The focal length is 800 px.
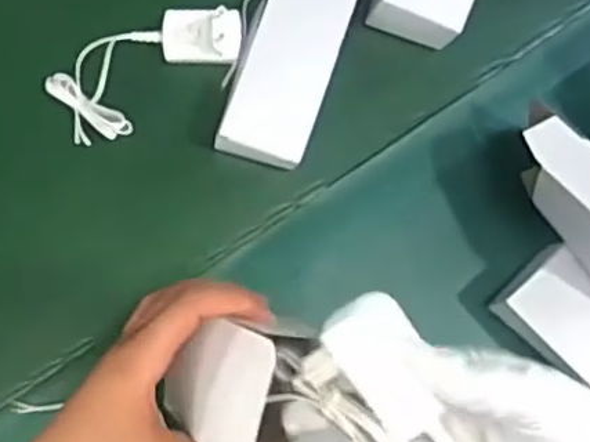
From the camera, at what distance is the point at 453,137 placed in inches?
25.73

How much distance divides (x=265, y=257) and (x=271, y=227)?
0.082 feet

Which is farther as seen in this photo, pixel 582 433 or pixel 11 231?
pixel 11 231

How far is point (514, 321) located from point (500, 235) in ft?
0.215

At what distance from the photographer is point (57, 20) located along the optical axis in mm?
798

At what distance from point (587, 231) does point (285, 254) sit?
0.204 metres

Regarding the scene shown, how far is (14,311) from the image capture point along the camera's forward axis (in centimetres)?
76.4

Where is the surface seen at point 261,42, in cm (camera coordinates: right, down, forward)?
(-2.6, -13.5, 60.6)

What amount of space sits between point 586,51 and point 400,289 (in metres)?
0.244

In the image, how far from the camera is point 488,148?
2.132 ft

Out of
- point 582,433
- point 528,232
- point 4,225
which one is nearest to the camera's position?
point 582,433

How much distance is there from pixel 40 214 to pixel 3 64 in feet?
0.524

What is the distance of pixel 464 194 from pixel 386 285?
94 mm

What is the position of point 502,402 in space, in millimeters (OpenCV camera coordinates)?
(82, 74, 341)

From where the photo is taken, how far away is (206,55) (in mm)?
618

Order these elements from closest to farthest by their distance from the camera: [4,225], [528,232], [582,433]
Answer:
[582,433] < [528,232] < [4,225]

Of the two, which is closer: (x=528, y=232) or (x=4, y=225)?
(x=528, y=232)

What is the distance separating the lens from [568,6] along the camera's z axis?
0.675 metres

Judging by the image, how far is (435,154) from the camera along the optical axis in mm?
651

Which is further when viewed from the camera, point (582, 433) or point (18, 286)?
point (18, 286)

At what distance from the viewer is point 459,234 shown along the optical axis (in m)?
0.639

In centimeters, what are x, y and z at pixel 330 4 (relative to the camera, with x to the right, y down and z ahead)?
(2.5, -16.3, 61.2)

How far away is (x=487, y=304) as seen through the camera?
62.5 centimetres
